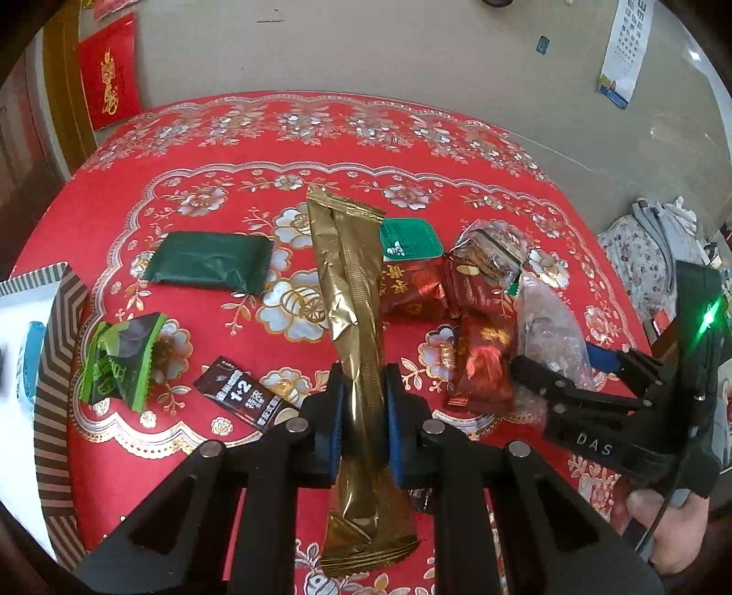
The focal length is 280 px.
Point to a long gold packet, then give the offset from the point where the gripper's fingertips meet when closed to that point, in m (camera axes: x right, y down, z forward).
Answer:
(352,293), offset (-0.004, -0.038, -0.018)

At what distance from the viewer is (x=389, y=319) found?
0.190 meters

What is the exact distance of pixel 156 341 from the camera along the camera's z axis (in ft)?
0.483

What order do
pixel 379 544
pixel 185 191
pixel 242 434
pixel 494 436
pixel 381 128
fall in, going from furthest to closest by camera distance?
pixel 381 128 → pixel 185 191 → pixel 494 436 → pixel 242 434 → pixel 379 544

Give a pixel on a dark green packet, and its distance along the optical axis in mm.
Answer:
(211, 266), 174 mm

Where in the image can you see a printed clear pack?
[494, 247]

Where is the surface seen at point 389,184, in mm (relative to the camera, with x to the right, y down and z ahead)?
(28, -123, 277)

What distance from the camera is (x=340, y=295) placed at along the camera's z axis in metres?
0.113

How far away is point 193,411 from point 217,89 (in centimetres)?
57.7

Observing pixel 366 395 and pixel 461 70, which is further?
pixel 461 70

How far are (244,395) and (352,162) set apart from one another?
0.868 ft

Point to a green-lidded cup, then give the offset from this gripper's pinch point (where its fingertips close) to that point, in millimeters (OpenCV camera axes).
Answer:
(410, 238), offset (37, -84, 81)

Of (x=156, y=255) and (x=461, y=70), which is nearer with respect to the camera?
(x=156, y=255)

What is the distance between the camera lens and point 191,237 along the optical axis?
185mm

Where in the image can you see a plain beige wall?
(366, 51)

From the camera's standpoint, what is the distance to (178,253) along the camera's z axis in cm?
17.6

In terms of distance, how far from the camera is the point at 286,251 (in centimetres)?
20.5

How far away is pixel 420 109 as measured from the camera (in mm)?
456

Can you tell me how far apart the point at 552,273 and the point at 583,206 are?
32.95 inches

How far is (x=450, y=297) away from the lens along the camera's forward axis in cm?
18.8

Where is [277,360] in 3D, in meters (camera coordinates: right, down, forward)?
(-0.051, 0.035, 0.160)

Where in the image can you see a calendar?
(622, 55)

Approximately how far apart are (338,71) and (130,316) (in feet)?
1.768
